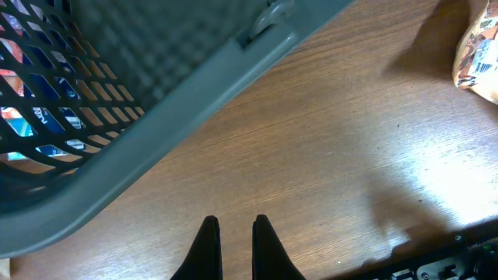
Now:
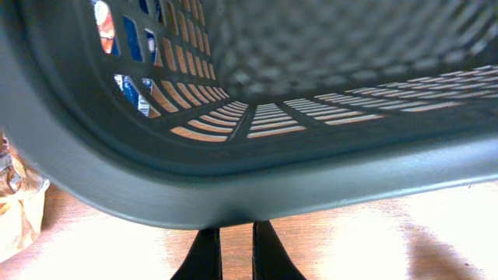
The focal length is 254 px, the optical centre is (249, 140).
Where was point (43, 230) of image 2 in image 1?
[14, 274]
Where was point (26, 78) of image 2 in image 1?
out of view
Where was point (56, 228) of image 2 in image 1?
[27, 270]
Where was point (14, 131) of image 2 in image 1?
out of view
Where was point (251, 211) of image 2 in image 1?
moved
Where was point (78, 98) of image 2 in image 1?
out of view
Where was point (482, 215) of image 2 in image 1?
[419, 149]
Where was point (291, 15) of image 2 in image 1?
[182, 13]
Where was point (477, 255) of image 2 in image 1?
[427, 188]
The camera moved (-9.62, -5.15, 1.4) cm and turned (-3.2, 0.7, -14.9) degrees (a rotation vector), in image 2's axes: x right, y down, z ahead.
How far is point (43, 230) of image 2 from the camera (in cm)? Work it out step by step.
In image 1: (14, 274)
Lens distortion: small
With the camera's turn undone = (14, 274) rotated by (3.2, -0.7, 14.9) degrees = (-12, 194)
Parallax in x = -12 - 43 = -55 px
Pixels from centre = -12 - 249 = -261 px
Depth = (focal length × move right - pixels from centre × move ahead) / parallax = (254 × (-9.62) - (-261) × 1.4) / (-55) = (-2443.48 - (-365.4)) / (-55) = -2078.08 / (-55) = 37.8 cm
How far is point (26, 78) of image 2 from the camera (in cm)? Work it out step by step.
In image 1: out of view, so can't triangulate
Estimated depth ≈ 6.5 cm
